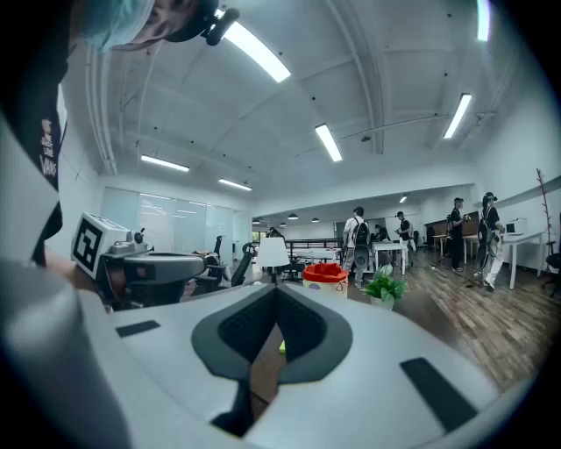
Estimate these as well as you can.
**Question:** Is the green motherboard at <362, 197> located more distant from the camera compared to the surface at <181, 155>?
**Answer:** I can't tell, because I don't see any green motherboard.

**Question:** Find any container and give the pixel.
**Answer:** <326, 277>

